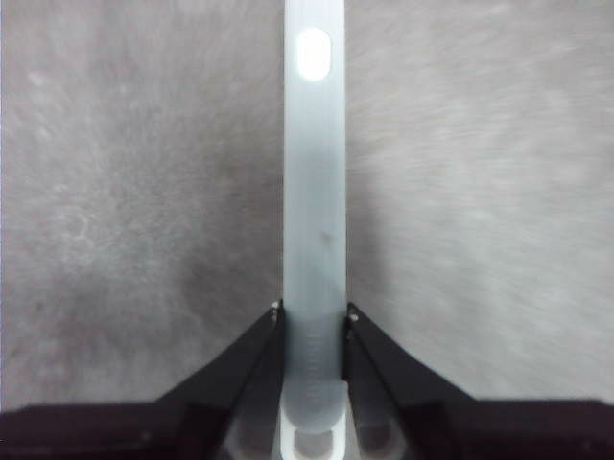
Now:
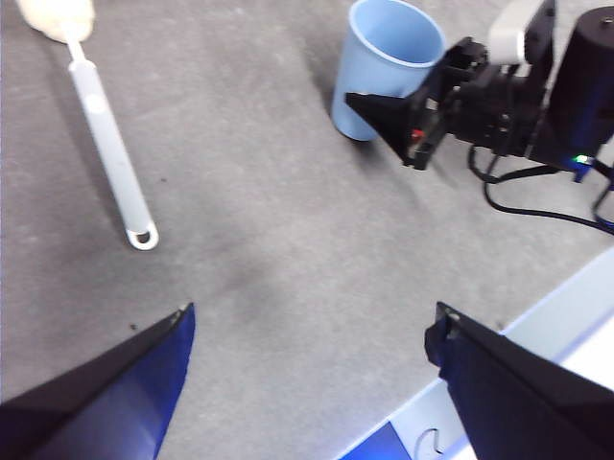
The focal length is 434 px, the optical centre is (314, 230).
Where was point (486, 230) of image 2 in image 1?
out of view
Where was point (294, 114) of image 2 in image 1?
[561, 210]
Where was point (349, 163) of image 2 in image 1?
out of view
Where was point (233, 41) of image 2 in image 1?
[481, 60]
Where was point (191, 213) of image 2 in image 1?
hidden
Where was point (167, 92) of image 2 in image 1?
[353, 134]
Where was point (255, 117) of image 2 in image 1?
[490, 204]
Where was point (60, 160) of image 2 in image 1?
[156, 226]
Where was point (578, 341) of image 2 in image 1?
out of view
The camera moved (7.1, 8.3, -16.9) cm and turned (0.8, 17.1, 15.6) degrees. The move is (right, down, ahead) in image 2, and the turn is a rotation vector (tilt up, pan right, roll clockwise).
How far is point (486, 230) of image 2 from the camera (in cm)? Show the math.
In image 1: out of view, so can't triangulate
Depth by eye ~ 45.2 cm
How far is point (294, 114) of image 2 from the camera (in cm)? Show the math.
In image 1: (561, 210)
Lens distortion: small
Without the rotation = (561, 210) rotated by (-0.8, -17.1, -15.6) degrees = (400, 176)
Disparity in x = 400 - 294 = 106 px
Pixels from centre = 400 - 314 = 86 px
Depth = (focal length * move right - pixels from centre * move ahead) / disparity = (434 * 7.1 - 86 * (-16.9)) / 106 = (3081.4 - (-1453.4)) / 106 = 4534.8 / 106 = 42.8 cm
